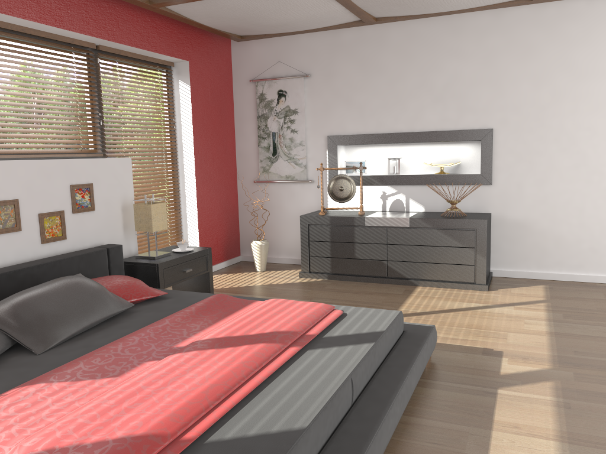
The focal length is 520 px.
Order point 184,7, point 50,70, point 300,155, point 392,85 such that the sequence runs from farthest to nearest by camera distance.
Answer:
point 300,155 → point 392,85 → point 184,7 → point 50,70

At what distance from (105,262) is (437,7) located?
10.7ft

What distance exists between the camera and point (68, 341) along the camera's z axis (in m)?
2.57

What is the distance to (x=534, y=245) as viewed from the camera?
15.6 ft

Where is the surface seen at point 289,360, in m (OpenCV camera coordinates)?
(-0.06, 0.57, 2.25)

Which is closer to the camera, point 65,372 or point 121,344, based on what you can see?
point 65,372

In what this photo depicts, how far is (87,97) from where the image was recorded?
410 cm

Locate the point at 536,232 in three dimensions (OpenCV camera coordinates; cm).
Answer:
(211, 5, 474)

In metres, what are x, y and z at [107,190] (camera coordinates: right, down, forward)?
(-1.47, -0.28, 3.96)

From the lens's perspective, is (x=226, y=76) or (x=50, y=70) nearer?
(x=50, y=70)

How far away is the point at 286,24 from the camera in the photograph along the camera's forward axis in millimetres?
4615

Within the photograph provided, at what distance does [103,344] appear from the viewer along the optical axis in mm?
2513

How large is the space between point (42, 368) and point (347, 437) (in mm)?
1332

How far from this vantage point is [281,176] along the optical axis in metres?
5.65

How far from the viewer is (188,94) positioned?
199 inches

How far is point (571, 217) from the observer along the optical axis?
181 inches

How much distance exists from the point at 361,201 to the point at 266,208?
4.01 ft

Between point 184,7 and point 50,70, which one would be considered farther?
point 184,7

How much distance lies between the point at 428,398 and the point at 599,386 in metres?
0.87

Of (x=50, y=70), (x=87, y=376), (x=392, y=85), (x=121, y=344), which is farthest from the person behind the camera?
(x=392, y=85)

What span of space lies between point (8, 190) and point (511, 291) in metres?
3.81

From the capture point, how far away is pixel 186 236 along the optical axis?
5.30 meters

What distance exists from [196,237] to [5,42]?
2.38m
